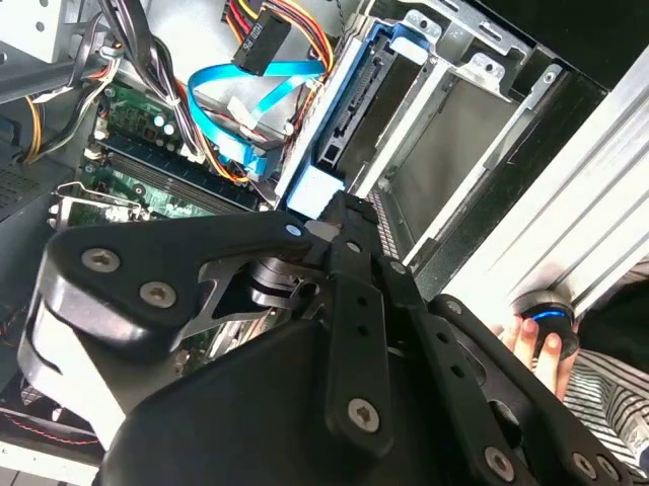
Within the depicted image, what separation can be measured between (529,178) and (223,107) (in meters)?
0.253

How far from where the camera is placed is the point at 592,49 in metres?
0.160

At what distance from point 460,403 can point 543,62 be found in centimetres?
15.6

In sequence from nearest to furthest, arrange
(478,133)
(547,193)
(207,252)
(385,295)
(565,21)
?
(207,252), (385,295), (565,21), (478,133), (547,193)

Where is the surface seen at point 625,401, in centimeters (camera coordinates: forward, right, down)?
(64.2, 48.8, 25.9)

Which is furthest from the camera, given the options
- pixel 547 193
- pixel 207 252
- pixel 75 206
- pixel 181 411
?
pixel 547 193

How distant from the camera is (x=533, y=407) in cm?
9.2

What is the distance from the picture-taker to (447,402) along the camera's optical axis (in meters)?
0.075

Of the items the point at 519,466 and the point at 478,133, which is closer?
the point at 519,466

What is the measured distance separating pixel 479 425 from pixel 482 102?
0.770 feet

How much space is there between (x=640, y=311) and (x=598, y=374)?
0.421 ft

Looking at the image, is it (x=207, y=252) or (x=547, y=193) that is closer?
(x=207, y=252)

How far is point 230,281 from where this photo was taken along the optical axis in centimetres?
10.6

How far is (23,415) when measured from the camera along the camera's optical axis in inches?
12.06

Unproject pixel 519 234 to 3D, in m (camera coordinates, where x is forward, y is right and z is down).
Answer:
(0.408, 0.201, -0.007)

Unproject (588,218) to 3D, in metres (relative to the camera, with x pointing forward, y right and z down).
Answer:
(0.398, 0.266, -0.023)

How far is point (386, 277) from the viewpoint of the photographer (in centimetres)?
11.9

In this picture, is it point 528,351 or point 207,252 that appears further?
point 528,351

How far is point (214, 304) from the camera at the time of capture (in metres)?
0.097

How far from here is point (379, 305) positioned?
93 mm

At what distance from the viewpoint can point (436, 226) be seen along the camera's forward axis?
21.0 centimetres

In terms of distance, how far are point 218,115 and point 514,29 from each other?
7.72 inches

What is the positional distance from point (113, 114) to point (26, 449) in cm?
26.4
